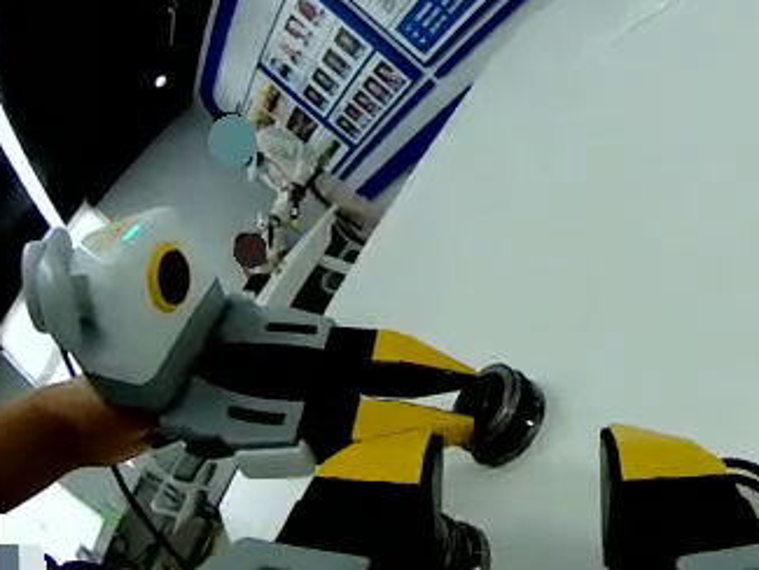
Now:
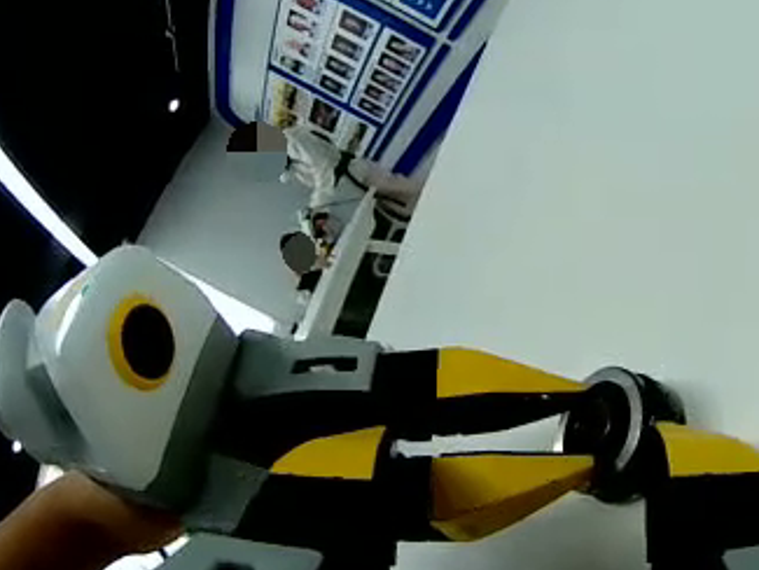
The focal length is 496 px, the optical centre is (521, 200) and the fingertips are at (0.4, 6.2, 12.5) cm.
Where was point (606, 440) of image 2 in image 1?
[483, 410]
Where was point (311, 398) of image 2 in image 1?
[281, 349]
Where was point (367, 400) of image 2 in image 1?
[322, 356]
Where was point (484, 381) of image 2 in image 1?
[406, 355]
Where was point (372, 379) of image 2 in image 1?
[326, 342]
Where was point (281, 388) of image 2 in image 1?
[257, 339]
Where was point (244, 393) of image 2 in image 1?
[227, 337]
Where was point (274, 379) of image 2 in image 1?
[252, 332]
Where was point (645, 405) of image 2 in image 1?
[519, 393]
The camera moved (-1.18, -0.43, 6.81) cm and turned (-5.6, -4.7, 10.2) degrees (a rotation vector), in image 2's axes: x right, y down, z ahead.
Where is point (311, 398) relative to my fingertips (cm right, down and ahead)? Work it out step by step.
Match in image 1: (281, 349)
Lens distortion: large, but it has little effect on this depth
Without the rotation = (281, 349) rotated by (5.6, 4.7, -10.2) degrees = (359, 328)
Parallax in y = 328 - 398 = -70 px
Pixels from centre = 328 - 200 = 128 px
Depth = (focal length · move down - pixels from centre · move ahead) / parallax = (496 · (-0.43) - 128 · 6.81) / (-70) = (-213.28 - 871.68) / (-70) = -1084.96 / (-70) = 15.5 cm
Right of the camera ≈ -7.4 cm
Down from the camera ≈ 7.0 cm
Offset = (right, down, depth) - fingertips = (-7.4, 7.0, 15.5) - (0.4, 6.2, 12.5) = (-7.8, 0.8, 3.0) cm
Is that point where the fingertips would close? no
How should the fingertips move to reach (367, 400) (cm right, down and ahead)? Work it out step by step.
Match in image 1: (322, 356)
Lens distortion: large, but it has little effect on this depth
Without the rotation = (322, 356) rotated by (5.6, 4.7, -10.2) degrees = (397, 328)
Parallax in y = 328 - 400 = -72 px
Pixels from centre = 328 - 200 = 128 px
Depth = (focal length · move down - pixels from centre · move ahead) / parallax = (496 · (-0.43) - 128 · 6.81) / (-72) = (-213.28 - 871.68) / (-72) = -1084.96 / (-72) = 15.1 cm
Right of the camera ≈ -5.1 cm
Down from the camera ≈ 6.7 cm
Offset = (right, down, depth) - fingertips = (-5.1, 6.7, 15.1) - (0.4, 6.2, 12.5) = (-5.5, 0.5, 2.6) cm
Is that point where the fingertips would close? no
